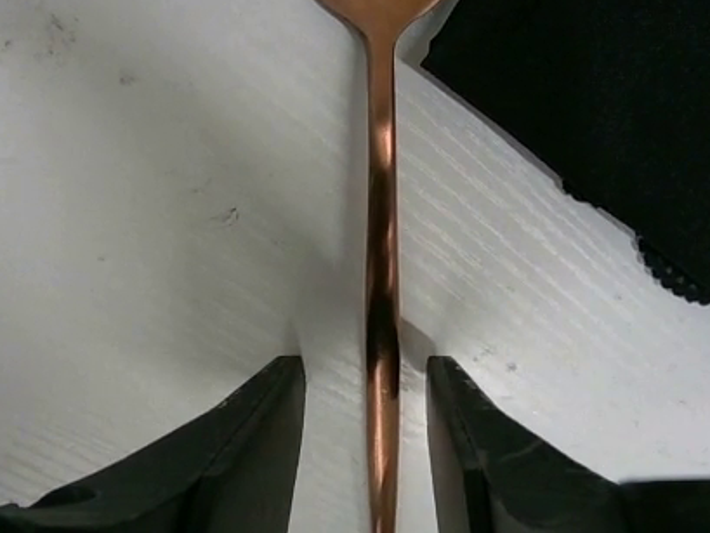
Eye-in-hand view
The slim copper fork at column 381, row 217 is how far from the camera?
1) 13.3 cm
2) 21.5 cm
1) 13.3 cm

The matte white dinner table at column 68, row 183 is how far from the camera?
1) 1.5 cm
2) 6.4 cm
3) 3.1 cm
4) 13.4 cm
4) 13.4 cm

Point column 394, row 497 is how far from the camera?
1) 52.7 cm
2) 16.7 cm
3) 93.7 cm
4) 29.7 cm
2) 16.7 cm

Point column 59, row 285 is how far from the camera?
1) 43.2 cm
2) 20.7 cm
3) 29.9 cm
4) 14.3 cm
4) 14.3 cm

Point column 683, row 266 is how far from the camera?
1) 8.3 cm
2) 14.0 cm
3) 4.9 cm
2) 14.0 cm

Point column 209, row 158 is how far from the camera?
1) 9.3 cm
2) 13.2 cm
2) 13.2 cm

